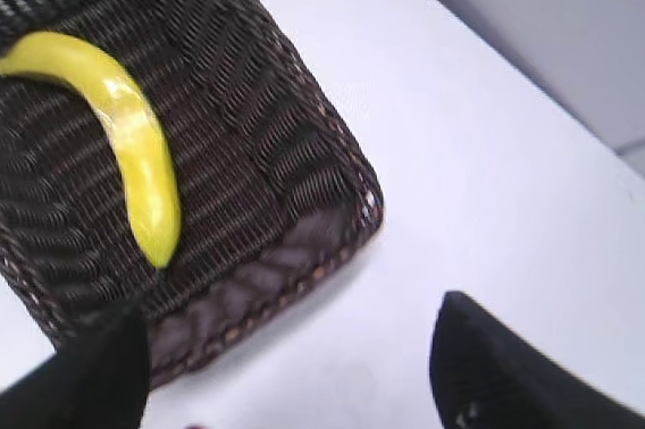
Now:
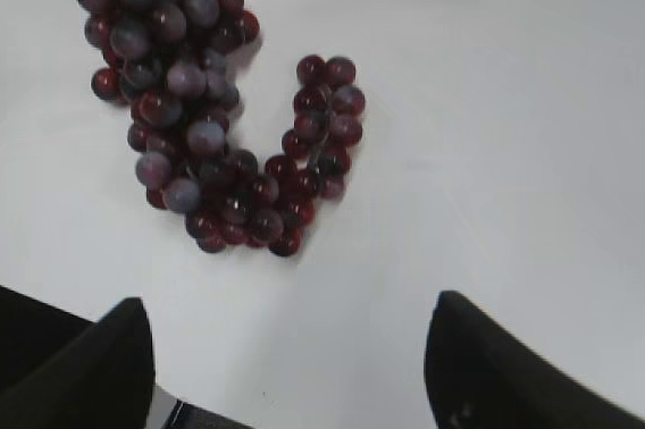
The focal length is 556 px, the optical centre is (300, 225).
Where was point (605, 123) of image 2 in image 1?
out of view
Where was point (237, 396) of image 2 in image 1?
out of view
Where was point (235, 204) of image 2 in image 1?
out of view
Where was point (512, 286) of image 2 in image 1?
out of view
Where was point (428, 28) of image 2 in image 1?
out of view
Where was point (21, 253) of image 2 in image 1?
out of view
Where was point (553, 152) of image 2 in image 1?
out of view
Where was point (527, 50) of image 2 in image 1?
out of view
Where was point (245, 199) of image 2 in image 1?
out of view
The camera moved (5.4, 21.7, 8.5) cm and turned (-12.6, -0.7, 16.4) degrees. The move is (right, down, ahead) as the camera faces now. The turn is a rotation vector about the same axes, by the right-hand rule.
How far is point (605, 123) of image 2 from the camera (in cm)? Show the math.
Same point in image 1: out of view, so can't triangulate
Depth by eye ≈ 29.5 cm
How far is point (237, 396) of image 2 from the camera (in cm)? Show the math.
Same point in image 1: out of view, so can't triangulate
Depth by eye ≈ 29.3 cm
